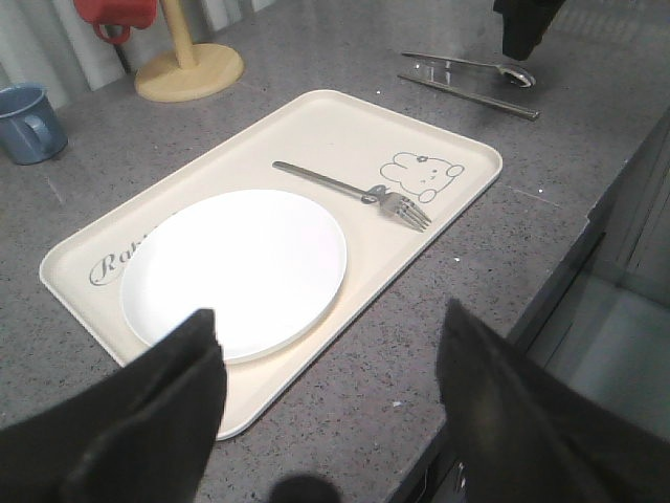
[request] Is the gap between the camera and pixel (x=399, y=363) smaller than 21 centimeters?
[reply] No
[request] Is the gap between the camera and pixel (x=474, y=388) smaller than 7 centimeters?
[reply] No
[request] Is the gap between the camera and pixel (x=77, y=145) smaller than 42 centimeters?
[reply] No
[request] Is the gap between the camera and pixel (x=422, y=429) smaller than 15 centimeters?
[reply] No
